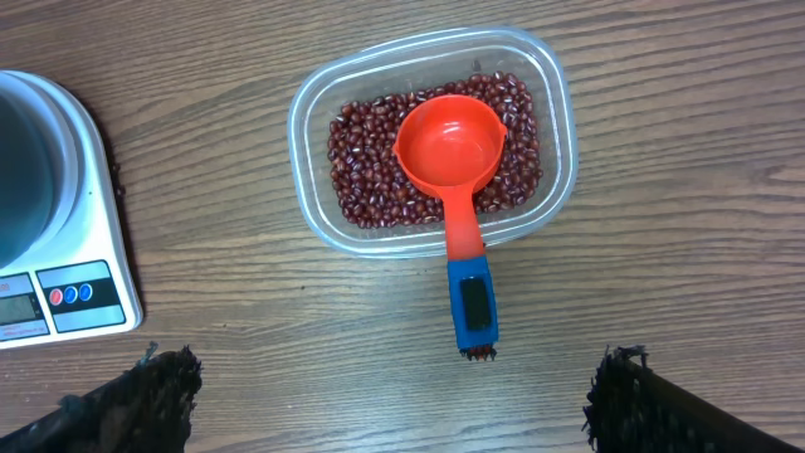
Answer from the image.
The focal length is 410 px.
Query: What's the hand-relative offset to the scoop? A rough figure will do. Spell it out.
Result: right by three centimetres, up by one centimetre, forward by twenty centimetres
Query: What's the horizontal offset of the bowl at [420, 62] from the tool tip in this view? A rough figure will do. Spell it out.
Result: right by one centimetre
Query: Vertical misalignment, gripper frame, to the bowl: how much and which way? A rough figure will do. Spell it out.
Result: up by six centimetres
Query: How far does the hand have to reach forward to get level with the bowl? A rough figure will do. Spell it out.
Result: eighteen centimetres
